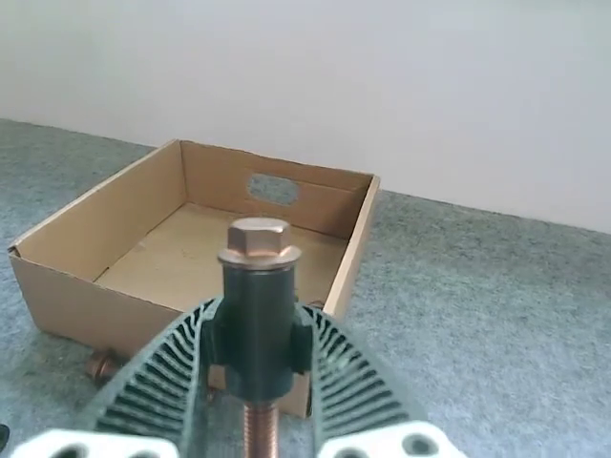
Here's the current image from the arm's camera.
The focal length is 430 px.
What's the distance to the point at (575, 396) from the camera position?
26.9 centimetres
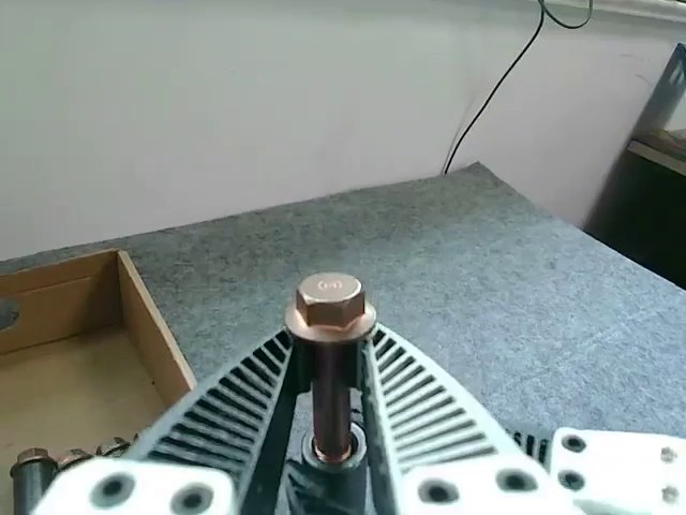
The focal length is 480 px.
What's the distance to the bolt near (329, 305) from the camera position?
11.5 centimetres
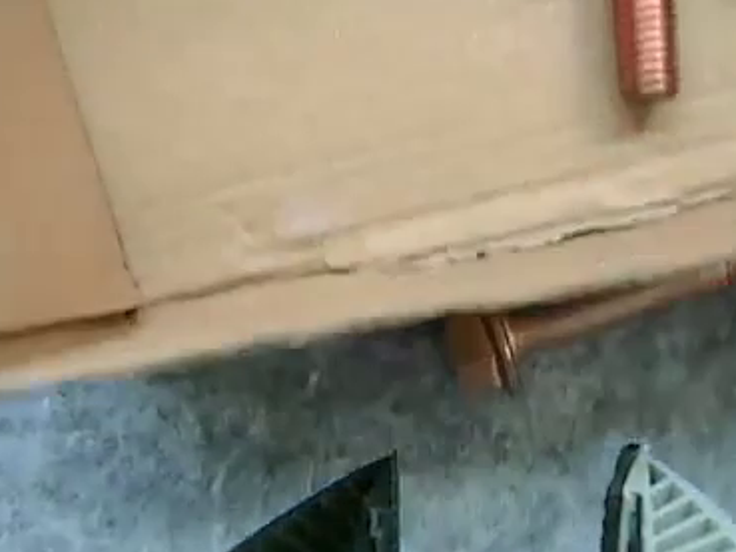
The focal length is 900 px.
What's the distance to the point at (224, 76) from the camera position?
15.1 centimetres
